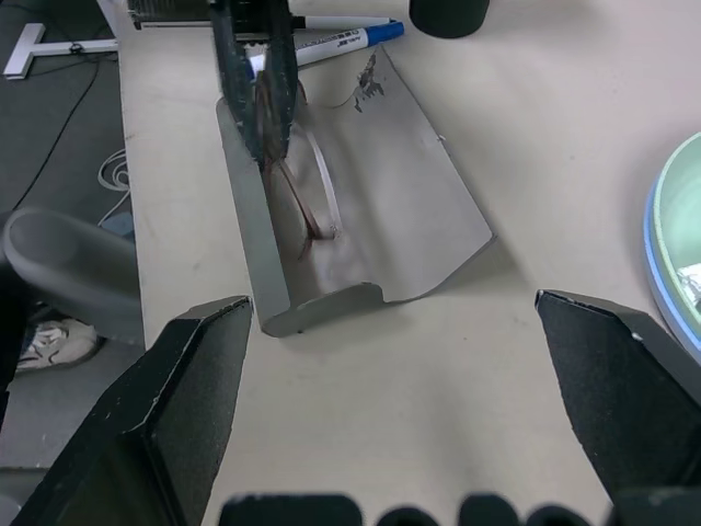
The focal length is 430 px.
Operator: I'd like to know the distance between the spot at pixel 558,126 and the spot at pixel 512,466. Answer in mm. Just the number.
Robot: 195
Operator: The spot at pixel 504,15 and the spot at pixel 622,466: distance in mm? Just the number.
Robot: 330
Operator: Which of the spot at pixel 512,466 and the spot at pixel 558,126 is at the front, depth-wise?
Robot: spot at pixel 512,466
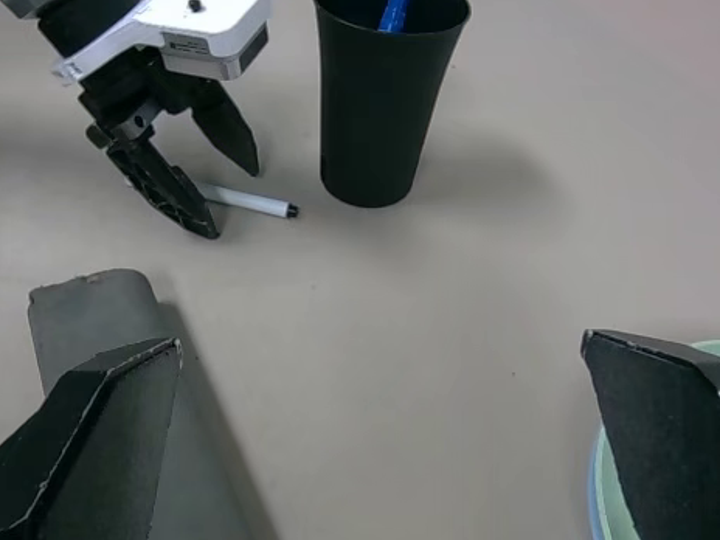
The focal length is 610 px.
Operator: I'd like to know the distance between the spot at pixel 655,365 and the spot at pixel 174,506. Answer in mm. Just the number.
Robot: 169
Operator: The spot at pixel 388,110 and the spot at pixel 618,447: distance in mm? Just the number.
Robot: 239
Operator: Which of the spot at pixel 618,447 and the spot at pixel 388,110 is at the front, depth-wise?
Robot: spot at pixel 618,447
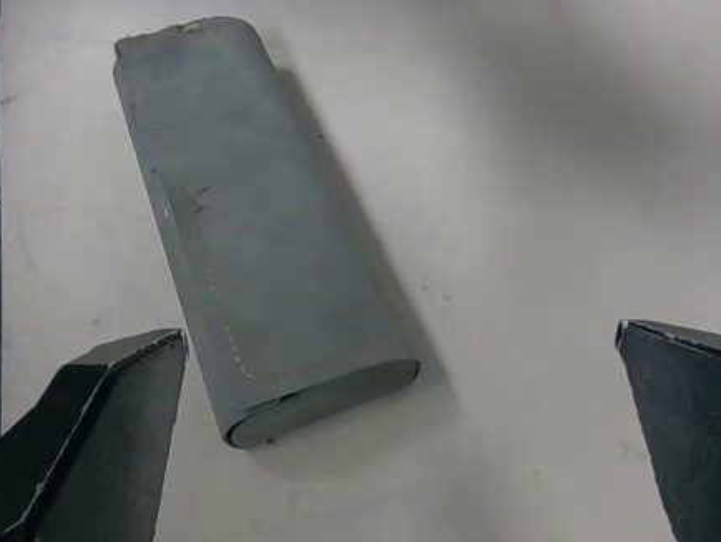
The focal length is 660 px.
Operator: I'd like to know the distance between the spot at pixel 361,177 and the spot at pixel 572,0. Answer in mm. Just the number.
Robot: 125
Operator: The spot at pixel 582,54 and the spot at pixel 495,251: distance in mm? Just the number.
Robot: 98
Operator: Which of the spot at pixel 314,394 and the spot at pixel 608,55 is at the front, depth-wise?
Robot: spot at pixel 314,394
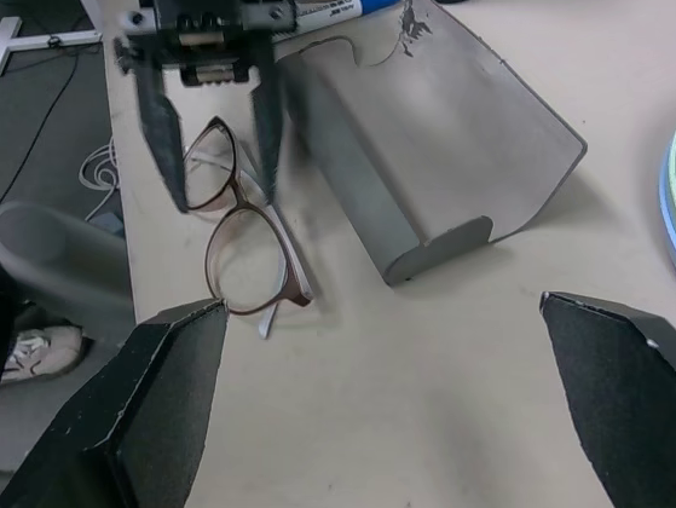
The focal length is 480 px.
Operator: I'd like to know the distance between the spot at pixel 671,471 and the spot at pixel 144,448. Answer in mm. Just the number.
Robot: 72
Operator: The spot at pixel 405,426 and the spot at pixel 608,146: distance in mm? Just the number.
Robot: 171
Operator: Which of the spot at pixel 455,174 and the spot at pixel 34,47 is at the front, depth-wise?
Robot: spot at pixel 455,174
